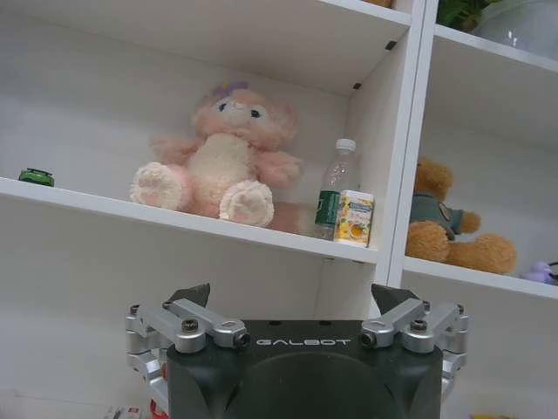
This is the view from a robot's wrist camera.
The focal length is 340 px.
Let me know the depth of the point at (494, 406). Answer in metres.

about 0.705 metres

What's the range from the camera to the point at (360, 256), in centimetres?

about 44.3 centimetres

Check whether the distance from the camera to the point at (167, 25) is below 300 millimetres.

nope

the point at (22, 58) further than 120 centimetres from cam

nope

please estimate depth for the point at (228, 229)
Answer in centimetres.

about 41.9 centimetres

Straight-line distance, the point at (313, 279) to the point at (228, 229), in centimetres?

about 30.4 centimetres

